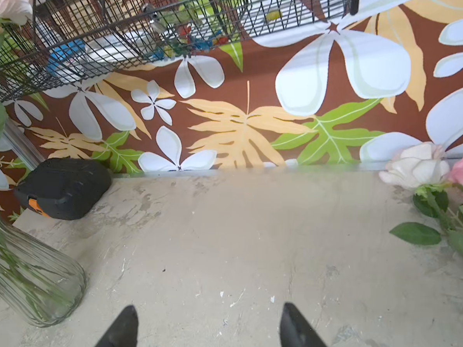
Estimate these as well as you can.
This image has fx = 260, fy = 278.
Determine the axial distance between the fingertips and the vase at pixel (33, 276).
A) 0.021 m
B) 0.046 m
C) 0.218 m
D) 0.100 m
C)
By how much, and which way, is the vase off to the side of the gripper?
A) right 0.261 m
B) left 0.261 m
B)
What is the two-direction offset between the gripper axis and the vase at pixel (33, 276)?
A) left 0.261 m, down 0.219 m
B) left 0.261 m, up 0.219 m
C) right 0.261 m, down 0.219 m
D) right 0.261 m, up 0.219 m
A)
